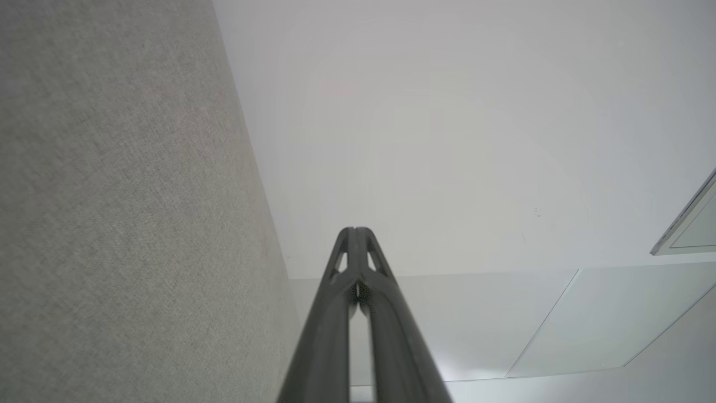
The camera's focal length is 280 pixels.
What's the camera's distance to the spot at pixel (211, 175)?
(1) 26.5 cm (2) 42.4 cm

(1)

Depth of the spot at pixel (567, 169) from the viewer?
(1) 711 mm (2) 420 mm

(2)

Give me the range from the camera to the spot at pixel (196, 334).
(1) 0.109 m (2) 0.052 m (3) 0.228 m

(3)

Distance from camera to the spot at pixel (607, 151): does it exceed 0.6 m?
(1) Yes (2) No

(2)

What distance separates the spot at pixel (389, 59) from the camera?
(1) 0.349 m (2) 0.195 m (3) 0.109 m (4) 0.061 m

(1)

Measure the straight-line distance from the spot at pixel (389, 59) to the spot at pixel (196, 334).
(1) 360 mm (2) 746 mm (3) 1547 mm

(1)

